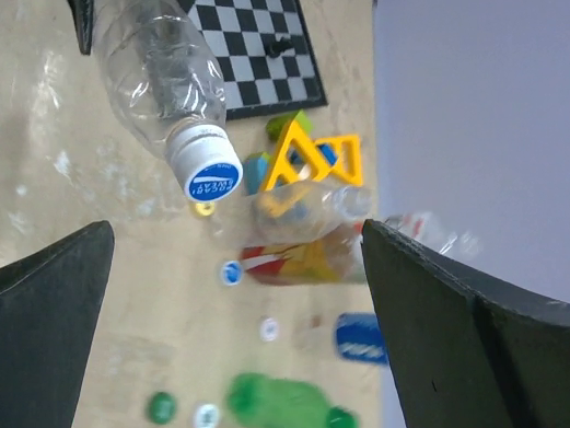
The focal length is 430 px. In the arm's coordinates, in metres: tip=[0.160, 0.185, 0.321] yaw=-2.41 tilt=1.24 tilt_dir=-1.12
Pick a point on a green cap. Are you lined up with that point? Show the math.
Green cap: at (162, 403)
Going straight down, the gripper lands at: (22, 271)
Offset right in the image ≈ 0.147 m
Offset up in the image ≈ -0.128 m
Image right, in the arm's axes = (cos(yaw), sin(yaw)) = (cos(-2.41), sin(-2.41)) = (-0.744, -0.668)
Image up, in the arm's axes = (-sin(yaw), cos(yaw)) = (0.668, -0.744)
Move = offset right × image right + offset up × image up = 0.147 × (-0.744, -0.668) + (-0.128) × (0.668, -0.744) = (-0.195, -0.003) m
Goal = tip + move = (0.160, 0.185) + (-0.195, -0.003) = (-0.035, 0.182) m
Length of the move = √((-0.195)² + (-0.003)²) = 0.195 m
Lined up (within 0.02 m)? 0.195 ≥ 0.02, so no
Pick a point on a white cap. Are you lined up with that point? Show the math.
White cap: at (201, 157)
Going straight down, the gripper lands at: (22, 271)
Offset right in the image ≈ 0.009 m
Offset up in the image ≈ 0.038 m
Image right, in the arm's axes = (cos(yaw), sin(yaw)) = (cos(-2.41), sin(-2.41)) = (-0.744, -0.668)
Image up, in the arm's axes = (-sin(yaw), cos(yaw)) = (0.668, -0.744)
Move = offset right × image right + offset up × image up = 0.009 × (-0.744, -0.668) + 0.038 × (0.668, -0.744) = (0.019, -0.034) m
Goal = tip + move = (0.160, 0.185) + (0.019, -0.034) = (0.179, 0.151) m
Length of the move = √(0.019² + (-0.034)²) = 0.039 m
Lined up (within 0.02 m)? 0.039 ≥ 0.02, so no
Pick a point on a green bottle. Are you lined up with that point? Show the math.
Green bottle: at (279, 407)
Going straight down, the gripper lands at: (22, 271)
Offset right in the image ≈ 0.242 m
Offset up in the image ≈ -0.132 m
Image right, in the arm's axes = (cos(yaw), sin(yaw)) = (cos(-2.41), sin(-2.41)) = (-0.744, -0.668)
Image up, in the arm's axes = (-sin(yaw), cos(yaw)) = (0.668, -0.744)
Move = offset right × image right + offset up × image up = 0.242 × (-0.744, -0.668) + (-0.132) × (0.668, -0.744) = (-0.268, -0.063) m
Goal = tip + move = (0.160, 0.185) + (-0.268, -0.063) = (-0.108, 0.122) m
Length of the move = √((-0.268)² + (-0.063)²) = 0.275 m
Lined up (within 0.02 m)? 0.275 ≥ 0.02, so no
